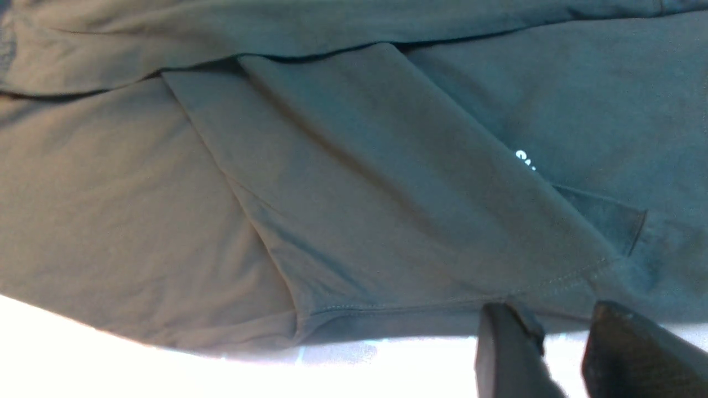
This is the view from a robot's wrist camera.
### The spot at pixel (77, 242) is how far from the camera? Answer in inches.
14.2

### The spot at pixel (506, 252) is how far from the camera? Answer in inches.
11.8

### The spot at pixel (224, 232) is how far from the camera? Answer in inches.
13.4

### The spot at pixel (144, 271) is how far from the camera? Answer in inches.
13.6

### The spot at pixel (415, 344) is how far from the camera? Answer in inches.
11.7

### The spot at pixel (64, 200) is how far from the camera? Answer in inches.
14.7

